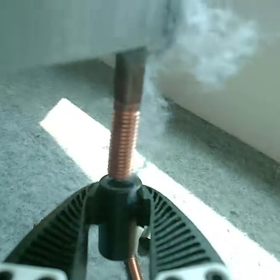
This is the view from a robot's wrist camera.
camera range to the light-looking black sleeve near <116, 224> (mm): 114
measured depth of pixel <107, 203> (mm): 112
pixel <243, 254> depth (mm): 280
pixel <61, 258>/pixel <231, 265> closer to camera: pixel <61, 258>
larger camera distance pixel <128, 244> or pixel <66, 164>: pixel <66, 164>
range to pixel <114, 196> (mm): 110
